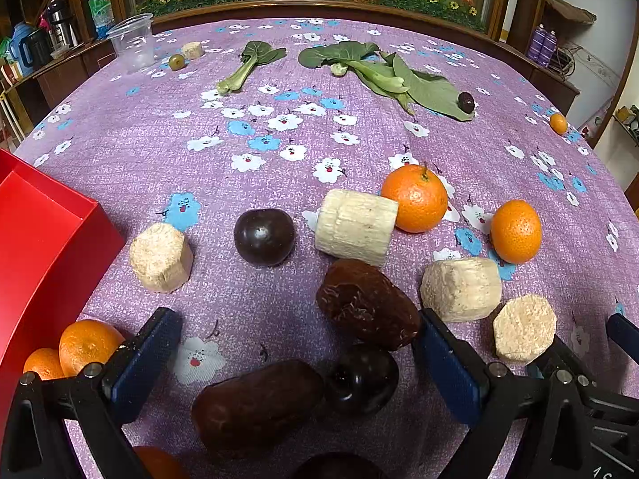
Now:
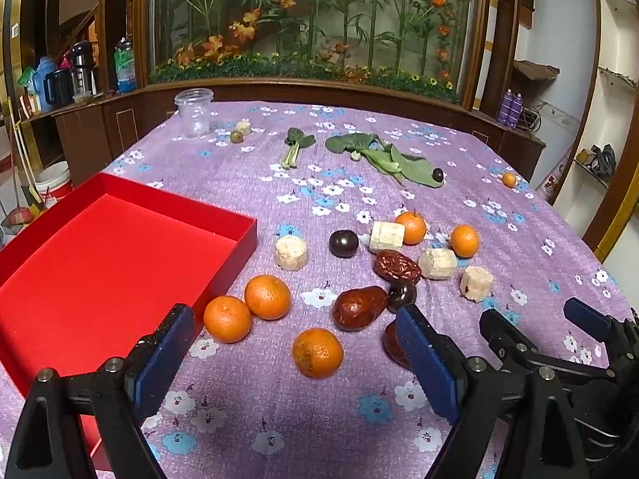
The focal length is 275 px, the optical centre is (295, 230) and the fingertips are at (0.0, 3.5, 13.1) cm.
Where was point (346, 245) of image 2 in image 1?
[267, 243]
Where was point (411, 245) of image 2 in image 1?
[414, 233]
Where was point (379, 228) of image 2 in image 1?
[335, 208]
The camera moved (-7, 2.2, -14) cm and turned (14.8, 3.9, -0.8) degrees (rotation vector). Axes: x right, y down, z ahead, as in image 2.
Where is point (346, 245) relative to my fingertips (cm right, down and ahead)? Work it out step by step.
Match in image 1: (267, 243)
Lens distortion: small
Corrected for the turn = (267, 243) rotated by (-14.8, -3.9, 0.8) degrees = (245, 317)
Shift in x = 245 − 346 = -101 px
Pixels from centre = 245 − 295 = -50 px
Depth = (focal length × move right − pixels from centre × move ahead) / shift = (275 × (-7) − (-50) × (-14)) / (-101) = (-1925 − 700) / (-101) = -2625 / (-101) = 26.0 cm
Right of the camera = (x − centre x) × depth / focal length = (346 − 295) × 26.0 / 275 = 4.8 cm
Down from the camera = (y − centre y) × depth / focal length = (245 − 230) × 26.0 / 275 = 1.4 cm
Offset = (right, down, depth) − fingertips = (4.8, 1.4, 26.0) − (0.0, 3.5, 13.1) = (4.8, -2.1, 12.9) cm
Would the fingertips close on that exact spot? no
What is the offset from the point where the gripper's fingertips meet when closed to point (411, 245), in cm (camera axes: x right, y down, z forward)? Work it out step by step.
Match in image 1: (414, 233)
Lens distortion: small
Corrected for the turn = (414, 233) rotated by (-14.8, -3.9, 0.8) degrees = (396, 306)
Shift in y = 306 − 245 = 61 px
Pixels from centre = 306 − 230 = 76 px
Depth = (focal length × move down − pixels from centre × move ahead) / shift = (275 × 2.2 − 76 × (-14)) / 61 = (605 − (-1064)) / 61 = 1669 / 61 = 27.4 cm
Right of the camera ≈ 12.3 cm
Down from the camera ≈ 1.6 cm
Offset = (right, down, depth) − fingertips = (12.3, 1.6, 27.4) − (0.0, 3.5, 13.1) = (12.3, -1.9, 14.3) cm
Would the fingertips close on that exact spot? no
